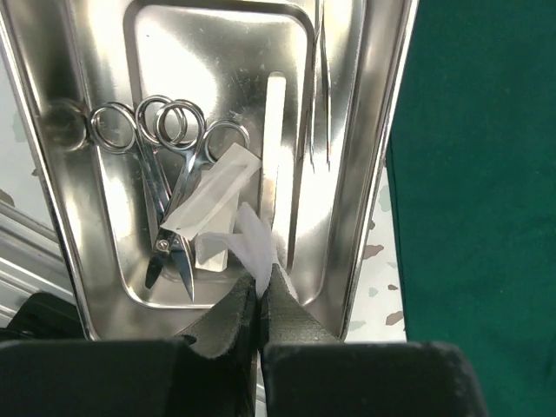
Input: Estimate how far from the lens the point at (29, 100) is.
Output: about 13.2 cm
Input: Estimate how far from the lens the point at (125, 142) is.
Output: about 19.0 cm
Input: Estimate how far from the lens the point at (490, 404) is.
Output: about 33.9 cm
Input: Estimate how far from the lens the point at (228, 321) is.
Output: about 8.4 cm
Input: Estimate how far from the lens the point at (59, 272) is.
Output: about 22.8 cm
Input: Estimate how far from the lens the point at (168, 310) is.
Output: about 24.3 cm
